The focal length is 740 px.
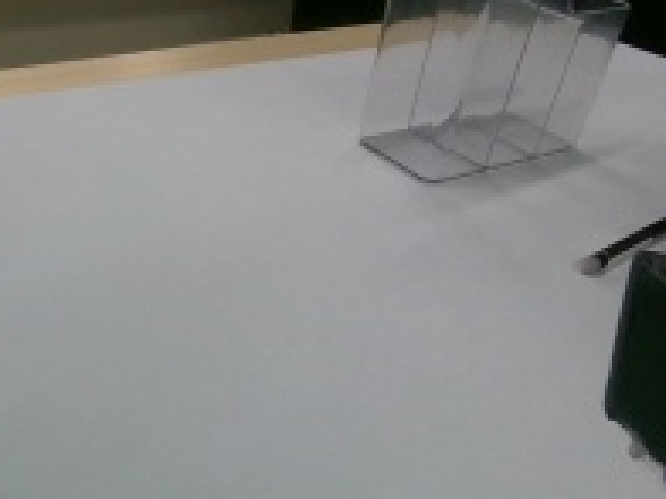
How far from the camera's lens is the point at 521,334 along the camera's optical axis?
302 millimetres

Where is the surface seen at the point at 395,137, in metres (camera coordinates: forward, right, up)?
(0.406, 0.031, 0.060)

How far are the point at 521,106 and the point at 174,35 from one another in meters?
1.485

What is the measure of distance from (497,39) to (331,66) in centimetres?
18.6

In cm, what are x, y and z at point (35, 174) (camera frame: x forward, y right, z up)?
(33.5, -14.2, 3.6)

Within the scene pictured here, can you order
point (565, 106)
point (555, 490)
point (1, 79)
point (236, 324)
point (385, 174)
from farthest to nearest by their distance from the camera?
point (1, 79) > point (565, 106) > point (385, 174) > point (236, 324) > point (555, 490)

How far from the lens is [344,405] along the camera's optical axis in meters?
0.248

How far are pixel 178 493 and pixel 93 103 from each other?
276 mm

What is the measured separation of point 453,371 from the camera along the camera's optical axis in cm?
27.5

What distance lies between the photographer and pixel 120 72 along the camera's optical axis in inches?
20.44

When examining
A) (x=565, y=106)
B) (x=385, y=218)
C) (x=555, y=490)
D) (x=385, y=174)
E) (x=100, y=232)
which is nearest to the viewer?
(x=555, y=490)

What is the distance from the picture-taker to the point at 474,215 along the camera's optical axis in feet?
1.239

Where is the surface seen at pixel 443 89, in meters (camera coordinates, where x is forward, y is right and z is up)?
(0.378, 0.052, 0.079)

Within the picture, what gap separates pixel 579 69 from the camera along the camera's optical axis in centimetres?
42.4

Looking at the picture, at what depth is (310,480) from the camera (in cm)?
21.9

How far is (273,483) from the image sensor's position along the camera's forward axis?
0.707 ft

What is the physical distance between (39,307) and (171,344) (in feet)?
0.171

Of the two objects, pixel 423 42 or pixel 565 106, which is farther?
pixel 565 106

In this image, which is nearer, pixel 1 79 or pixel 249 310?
pixel 249 310

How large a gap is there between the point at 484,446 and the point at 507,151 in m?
0.219

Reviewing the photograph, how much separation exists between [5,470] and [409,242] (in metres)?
0.205

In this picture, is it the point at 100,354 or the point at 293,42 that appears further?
the point at 293,42

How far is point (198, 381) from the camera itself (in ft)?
0.799
